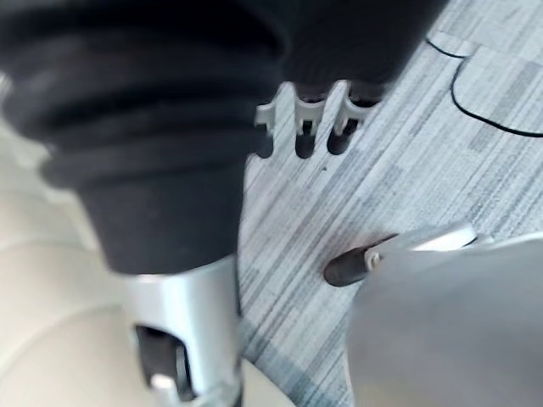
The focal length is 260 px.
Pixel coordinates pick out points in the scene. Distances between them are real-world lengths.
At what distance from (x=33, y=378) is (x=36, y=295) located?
0.122 metres

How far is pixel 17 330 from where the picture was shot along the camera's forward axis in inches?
13.46

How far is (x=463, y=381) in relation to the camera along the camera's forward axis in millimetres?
115

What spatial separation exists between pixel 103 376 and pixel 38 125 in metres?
0.385

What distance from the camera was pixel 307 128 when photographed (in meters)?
0.178

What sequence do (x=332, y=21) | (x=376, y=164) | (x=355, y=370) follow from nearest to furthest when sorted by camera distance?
1. (x=332, y=21)
2. (x=355, y=370)
3. (x=376, y=164)

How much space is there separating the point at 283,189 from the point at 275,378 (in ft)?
1.398

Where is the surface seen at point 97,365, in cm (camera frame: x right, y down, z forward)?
(-21.8, 20.0, 33.0)

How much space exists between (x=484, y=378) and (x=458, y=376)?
0.012 meters

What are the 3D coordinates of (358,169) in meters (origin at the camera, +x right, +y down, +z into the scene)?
(0.209, -0.099, 0.569)

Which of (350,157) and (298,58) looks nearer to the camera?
(298,58)

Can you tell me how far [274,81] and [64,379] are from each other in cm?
42.3

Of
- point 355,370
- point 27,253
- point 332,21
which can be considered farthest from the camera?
point 27,253

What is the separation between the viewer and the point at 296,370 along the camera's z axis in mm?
540

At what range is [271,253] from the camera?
60.7cm

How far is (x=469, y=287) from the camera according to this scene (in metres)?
0.148

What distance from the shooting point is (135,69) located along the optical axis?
0.050m

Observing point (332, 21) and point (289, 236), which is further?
point (289, 236)

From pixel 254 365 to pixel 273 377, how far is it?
0.049 meters

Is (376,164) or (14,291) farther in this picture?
(376,164)

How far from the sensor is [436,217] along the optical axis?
19.61 inches

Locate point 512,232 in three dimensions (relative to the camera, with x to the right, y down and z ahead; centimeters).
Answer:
(44.4, 3.5, 44.9)

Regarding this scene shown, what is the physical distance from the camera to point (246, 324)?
1.970ft
